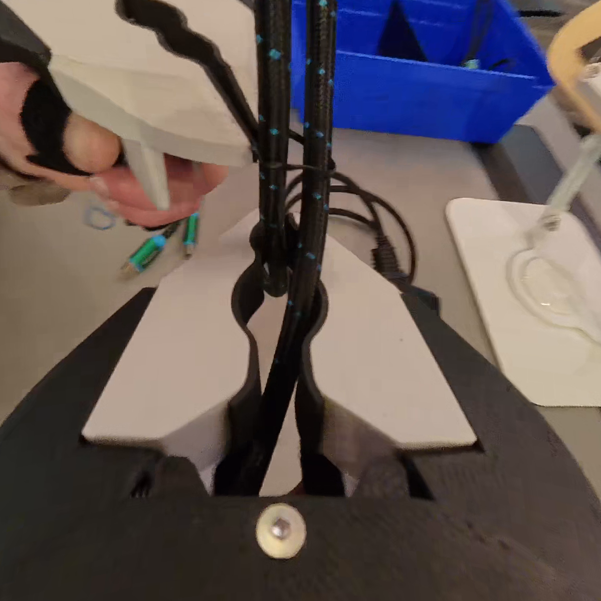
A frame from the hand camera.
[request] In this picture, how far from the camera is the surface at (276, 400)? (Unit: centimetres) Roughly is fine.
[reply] 10 centimetres.
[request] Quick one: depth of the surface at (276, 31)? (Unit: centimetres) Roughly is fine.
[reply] 7 centimetres.
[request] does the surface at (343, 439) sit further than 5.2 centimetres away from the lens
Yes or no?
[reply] Yes.
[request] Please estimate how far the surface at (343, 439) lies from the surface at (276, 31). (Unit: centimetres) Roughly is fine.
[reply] 8 centimetres.
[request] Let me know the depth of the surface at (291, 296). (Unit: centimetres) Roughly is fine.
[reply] 10 centimetres.
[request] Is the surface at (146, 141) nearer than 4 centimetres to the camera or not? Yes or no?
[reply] No.
